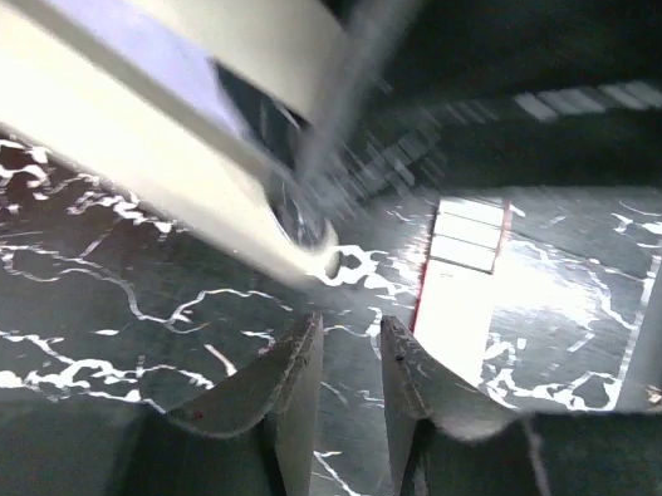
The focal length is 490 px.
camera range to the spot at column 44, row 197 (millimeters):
287
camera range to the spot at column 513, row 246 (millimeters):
273
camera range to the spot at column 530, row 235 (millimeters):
273
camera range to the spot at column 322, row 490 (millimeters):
270
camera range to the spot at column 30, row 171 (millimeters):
288
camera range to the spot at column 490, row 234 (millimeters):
273
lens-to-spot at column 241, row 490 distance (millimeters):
54
